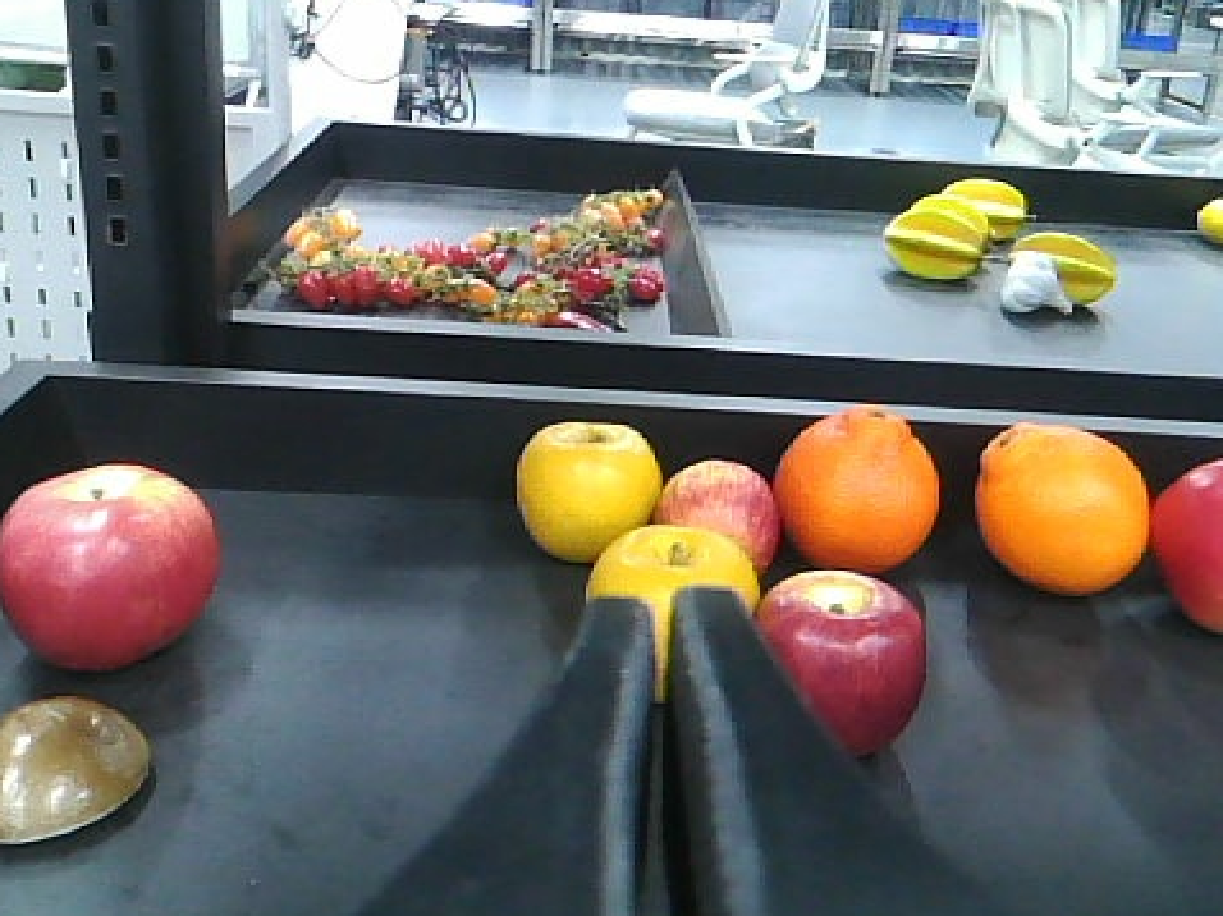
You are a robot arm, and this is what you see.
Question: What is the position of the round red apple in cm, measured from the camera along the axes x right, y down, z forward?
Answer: (-24.0, 8.2, 55.2)

